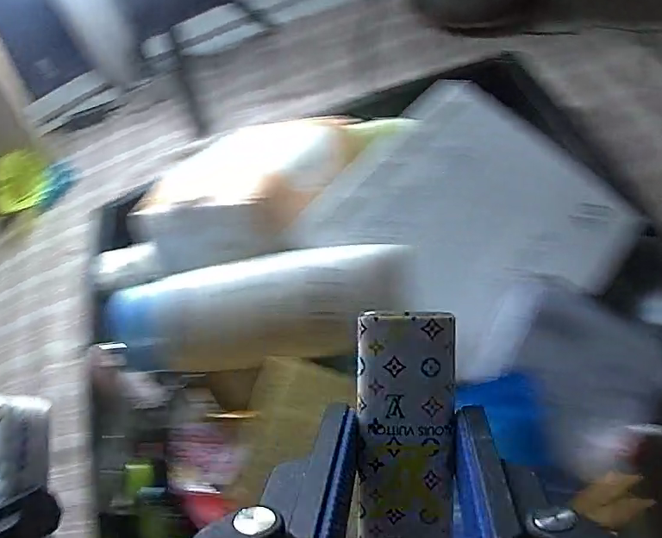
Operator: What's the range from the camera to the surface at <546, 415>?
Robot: 7 inches
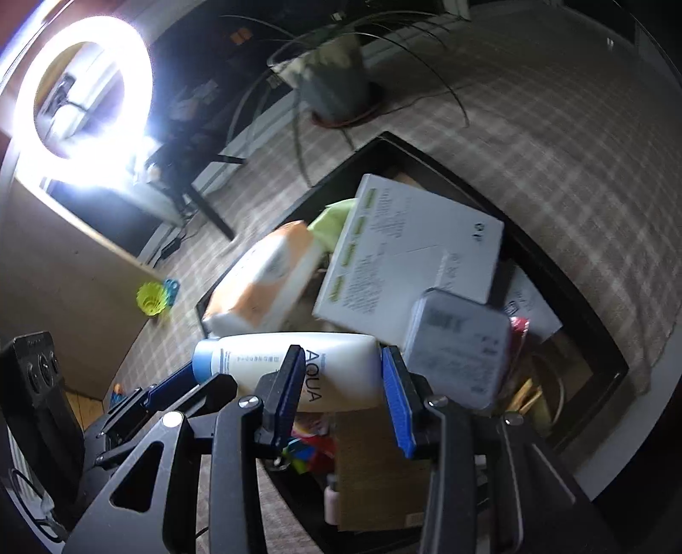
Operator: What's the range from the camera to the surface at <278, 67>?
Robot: 10 inches
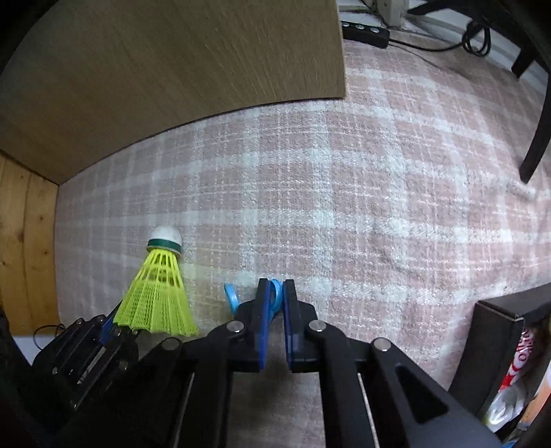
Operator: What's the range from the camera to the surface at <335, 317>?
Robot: 4 inches
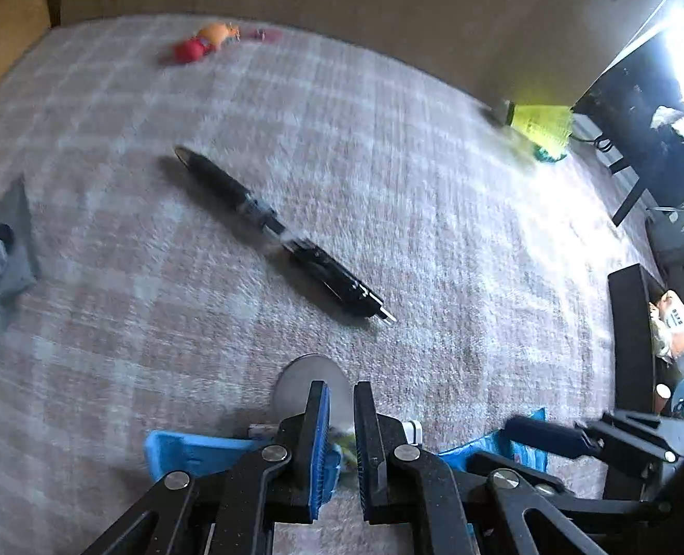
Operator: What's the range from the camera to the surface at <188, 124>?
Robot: 5 inches
